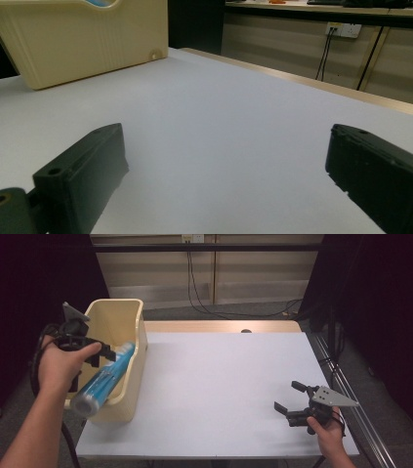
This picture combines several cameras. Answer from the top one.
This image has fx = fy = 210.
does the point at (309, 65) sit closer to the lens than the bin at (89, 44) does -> no
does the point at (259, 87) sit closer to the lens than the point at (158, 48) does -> yes
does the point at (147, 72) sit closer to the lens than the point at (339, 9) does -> yes
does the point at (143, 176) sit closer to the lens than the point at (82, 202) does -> no
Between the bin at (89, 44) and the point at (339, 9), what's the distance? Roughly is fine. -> 1.27 metres
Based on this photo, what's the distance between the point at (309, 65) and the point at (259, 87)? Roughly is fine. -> 1.20 metres
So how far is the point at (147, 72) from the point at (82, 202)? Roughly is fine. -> 0.46 metres
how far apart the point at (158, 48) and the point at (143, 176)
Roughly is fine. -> 0.42 metres
